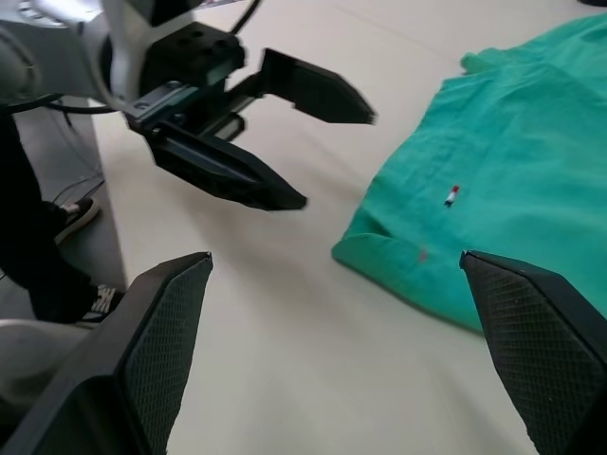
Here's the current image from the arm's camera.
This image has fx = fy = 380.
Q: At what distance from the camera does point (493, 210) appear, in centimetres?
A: It's roughly 22.2 centimetres from the lens.
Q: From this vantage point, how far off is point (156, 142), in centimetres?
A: That's 17.1 centimetres.
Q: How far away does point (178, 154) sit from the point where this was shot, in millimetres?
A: About 166 millimetres.
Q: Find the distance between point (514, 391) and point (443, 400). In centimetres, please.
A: Around 8.4 centimetres.
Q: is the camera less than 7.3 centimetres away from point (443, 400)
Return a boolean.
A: False
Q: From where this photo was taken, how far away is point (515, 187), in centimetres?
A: 23.7 centimetres or so.
